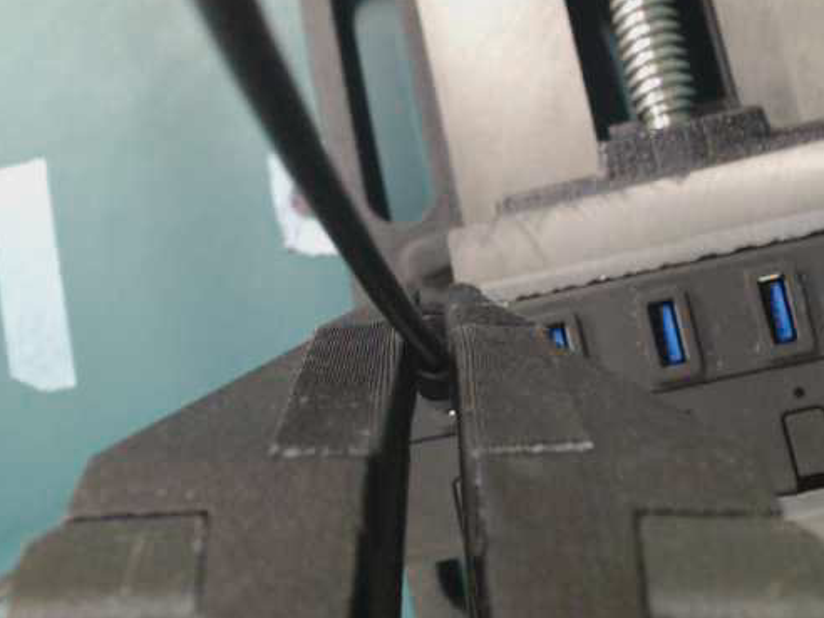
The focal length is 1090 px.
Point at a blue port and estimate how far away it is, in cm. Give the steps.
Pixel: (662, 312)
Endpoints: (660, 302), (675, 364)
Apparent size = √((675 − 660)² + (364 − 302)²) = 64 px
True size ≈ 1.2 cm
Depth = focal length × true size ÷ apparent size = 1090 × 1.2 ÷ 64 = 20.4 cm
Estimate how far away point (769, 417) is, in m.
0.200
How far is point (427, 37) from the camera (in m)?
0.250
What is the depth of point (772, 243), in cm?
20.8
